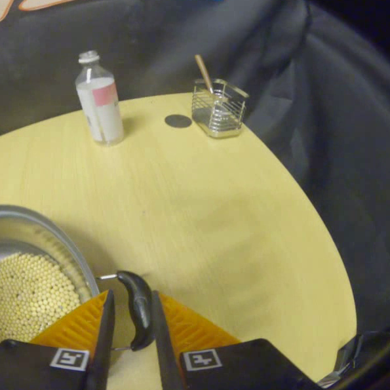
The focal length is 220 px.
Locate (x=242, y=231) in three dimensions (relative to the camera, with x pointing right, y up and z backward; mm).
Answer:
(67, -55, -280)

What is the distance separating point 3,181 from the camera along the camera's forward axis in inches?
10.34

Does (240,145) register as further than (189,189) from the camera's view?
Yes

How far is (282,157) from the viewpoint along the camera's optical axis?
2.556 feet

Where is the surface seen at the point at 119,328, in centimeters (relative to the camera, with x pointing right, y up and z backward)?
(-7.0, -16.3, -17.1)

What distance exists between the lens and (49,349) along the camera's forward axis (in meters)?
0.045

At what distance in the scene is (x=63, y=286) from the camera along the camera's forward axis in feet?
0.596

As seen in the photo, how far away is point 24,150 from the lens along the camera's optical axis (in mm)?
319

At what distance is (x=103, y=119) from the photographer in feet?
0.993

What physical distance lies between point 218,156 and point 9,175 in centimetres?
39.2

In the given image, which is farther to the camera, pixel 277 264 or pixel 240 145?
pixel 240 145

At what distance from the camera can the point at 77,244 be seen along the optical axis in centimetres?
22.7

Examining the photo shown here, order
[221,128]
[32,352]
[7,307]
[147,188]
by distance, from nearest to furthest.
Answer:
[32,352] → [7,307] → [147,188] → [221,128]

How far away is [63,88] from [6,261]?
1.398ft

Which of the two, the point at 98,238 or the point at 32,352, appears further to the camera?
the point at 98,238

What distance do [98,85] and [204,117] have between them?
0.679 ft

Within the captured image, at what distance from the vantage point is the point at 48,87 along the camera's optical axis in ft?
1.069

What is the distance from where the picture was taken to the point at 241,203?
1.021 feet

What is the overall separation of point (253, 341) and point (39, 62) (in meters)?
0.548

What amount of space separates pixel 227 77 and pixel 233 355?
640mm

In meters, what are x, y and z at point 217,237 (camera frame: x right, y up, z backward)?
(0.031, -0.062, -0.268)

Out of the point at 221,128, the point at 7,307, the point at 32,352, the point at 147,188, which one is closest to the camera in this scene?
the point at 32,352

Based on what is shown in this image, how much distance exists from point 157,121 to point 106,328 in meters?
0.428
